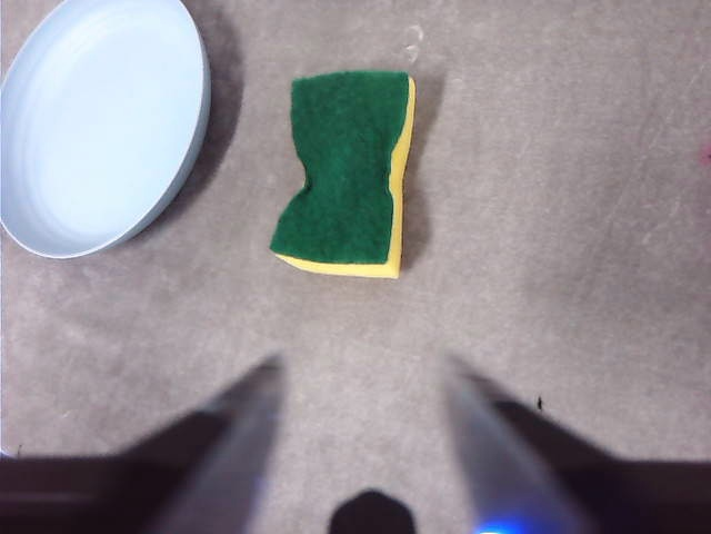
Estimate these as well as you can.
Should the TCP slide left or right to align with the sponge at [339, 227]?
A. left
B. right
A.
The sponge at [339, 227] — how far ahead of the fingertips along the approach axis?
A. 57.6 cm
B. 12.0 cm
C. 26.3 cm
B.
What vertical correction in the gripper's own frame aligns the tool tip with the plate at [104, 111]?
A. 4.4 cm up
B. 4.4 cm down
A.
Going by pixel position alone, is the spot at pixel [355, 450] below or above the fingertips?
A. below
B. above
A.
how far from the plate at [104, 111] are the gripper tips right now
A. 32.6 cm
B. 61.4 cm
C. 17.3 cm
A.
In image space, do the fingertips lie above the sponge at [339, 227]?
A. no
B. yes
A.
